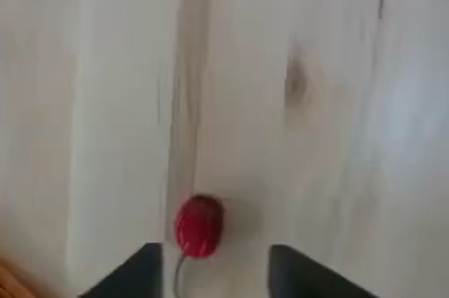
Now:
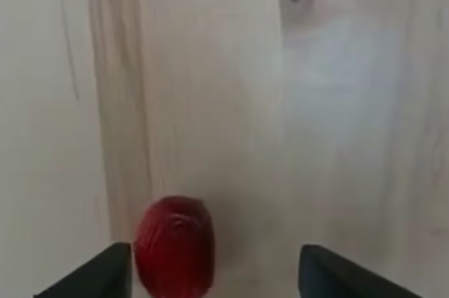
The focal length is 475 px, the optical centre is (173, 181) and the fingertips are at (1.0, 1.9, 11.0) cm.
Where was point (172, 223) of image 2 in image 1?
[199, 211]
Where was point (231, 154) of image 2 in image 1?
[243, 172]
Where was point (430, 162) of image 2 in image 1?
[366, 195]
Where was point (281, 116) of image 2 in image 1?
[277, 156]
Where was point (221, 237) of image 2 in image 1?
[228, 221]
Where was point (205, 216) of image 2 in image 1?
[220, 209]
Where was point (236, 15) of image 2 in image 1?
[258, 93]
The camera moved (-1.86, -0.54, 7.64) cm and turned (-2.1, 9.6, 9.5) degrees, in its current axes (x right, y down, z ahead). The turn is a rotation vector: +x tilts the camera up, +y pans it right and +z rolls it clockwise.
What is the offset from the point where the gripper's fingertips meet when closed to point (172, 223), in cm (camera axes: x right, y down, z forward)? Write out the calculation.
Same point in image 1: (199, 211)
Lens distortion: small
With the camera's turn undone = (199, 211) rotated by (2.1, -9.6, -9.5) degrees = (123, 196)
Disparity in x = 123 - 172 = -49 px
Pixels from centre = 123 - 173 = -50 px
Depth = (focal length * move right - pixels from centre * move ahead) / disparity = (475 * (-1.86) - (-50) * 7.64) / (-49) = (-883.5 - (-382)) / (-49) = -501.5 / (-49) = 10.2 cm
Right of the camera = (x - centre x) * depth / focal length = (172 - 173) * 10.2 / 475 = 0.0 cm
Down from the camera = (y - centre y) * depth / focal length = (223 - 181) * 10.2 / 475 = 0.9 cm
Offset = (right, down, depth) - fingertips = (0.0, 0.9, 10.2) - (1.0, 1.9, 11.0) = (-1.0, -1.0, -0.8) cm
Would closing now pinch that exact spot? maybe
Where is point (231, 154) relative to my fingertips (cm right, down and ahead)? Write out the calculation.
Same point in image 1: (243, 172)
Lens distortion: small
With the camera's turn undone = (243, 172) rotated by (2.1, -9.6, -9.5) degrees = (159, 150)
Disparity in x = 159 - 231 = -72 px
Pixels from centre = 159 - 173 = -14 px
Depth = (focal length * move right - pixels from centre * move ahead) / disparity = (475 * (-1.86) - (-14) * 7.64) / (-72) = (-883.5 - (-106.96)) / (-72) = -776.54 / (-72) = 10.8 cm
Right of the camera = (x - centre x) * depth / focal length = (231 - 173) * 10.8 / 475 = 1.3 cm
Down from the camera = (y - centre y) * depth / focal length = (154 - 181) * 10.8 / 475 = -0.6 cm
Offset = (right, down, depth) - fingertips = (1.3, -0.6, 10.8) - (1.0, 1.9, 11.0) = (0.3, -2.5, -0.2) cm
Would closing now pinch that exact spot? no
